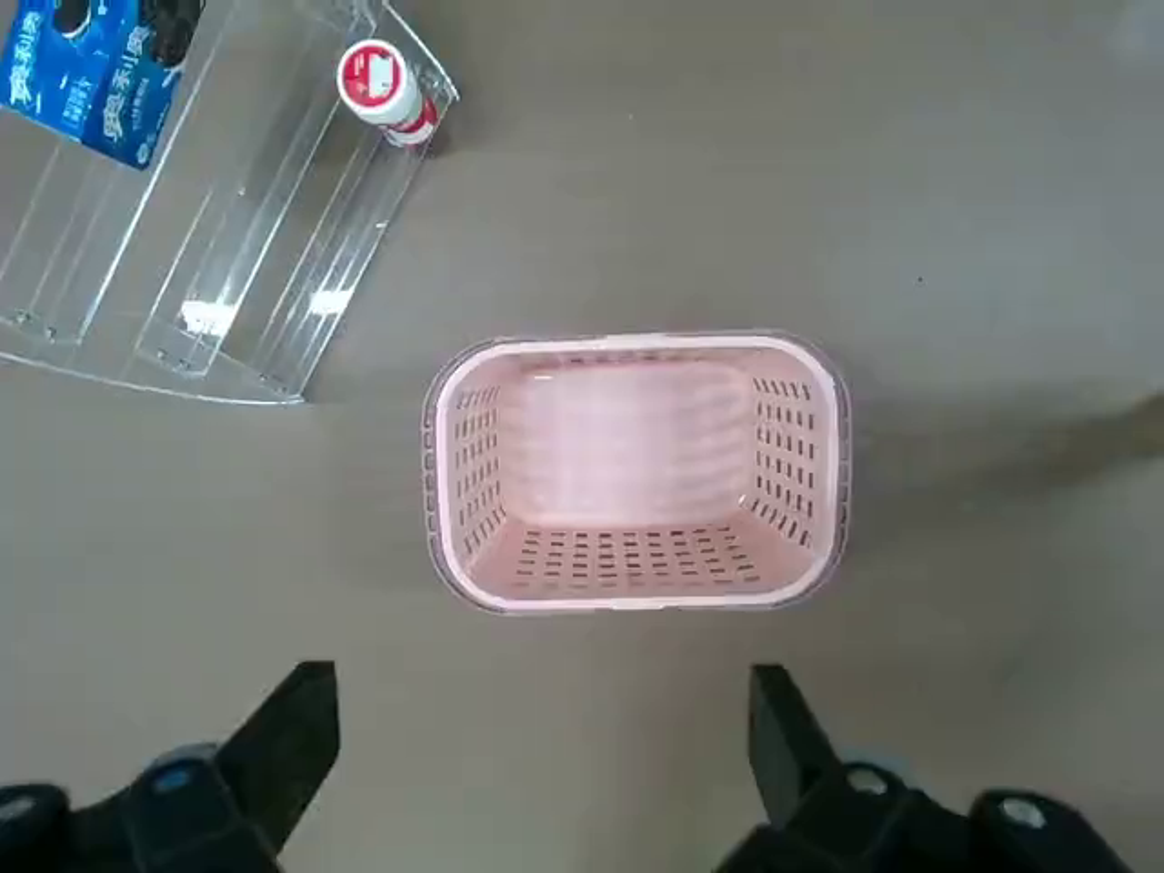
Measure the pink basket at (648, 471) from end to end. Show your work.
Real span ≈ 29.7 cm
Endpoints: (427, 477), (849, 467)
Span in the image = sqrt((849 - 427)^2 + (477 - 467)^2) = 422 px
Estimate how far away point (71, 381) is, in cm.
66.7
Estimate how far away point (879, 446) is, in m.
0.669
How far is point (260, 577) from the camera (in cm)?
69.3
